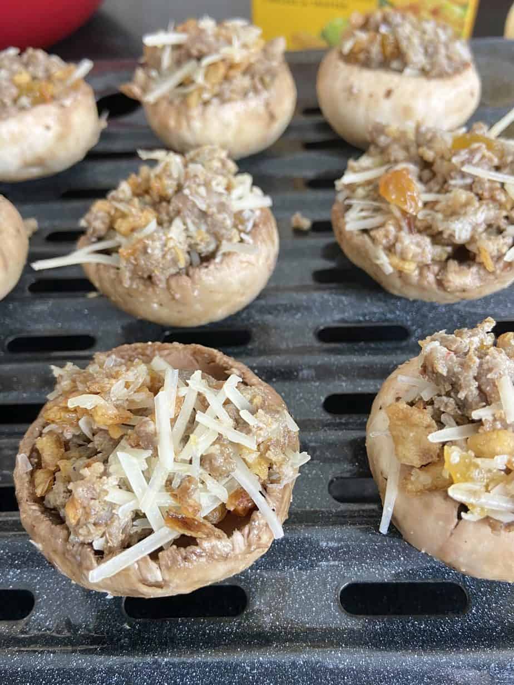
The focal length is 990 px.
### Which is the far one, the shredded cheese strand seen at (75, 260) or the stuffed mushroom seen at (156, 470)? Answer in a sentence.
Comparing how far the shredded cheese strand seen at (75, 260) and the stuffed mushroom seen at (156, 470) are from the camera, the farther is the shredded cheese strand.

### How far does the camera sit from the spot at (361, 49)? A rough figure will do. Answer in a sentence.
The distance between the lens and the spot at (361, 49) is 0.27 m.

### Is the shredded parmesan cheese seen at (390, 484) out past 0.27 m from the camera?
No.

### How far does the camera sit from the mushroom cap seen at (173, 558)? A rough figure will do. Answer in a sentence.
The distance from the camera to the mushroom cap seen at (173, 558) is 0.18 m.

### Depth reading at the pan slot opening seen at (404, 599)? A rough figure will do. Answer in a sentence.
In camera coordinates, the pan slot opening seen at (404, 599) has a depth of 0.20 m.

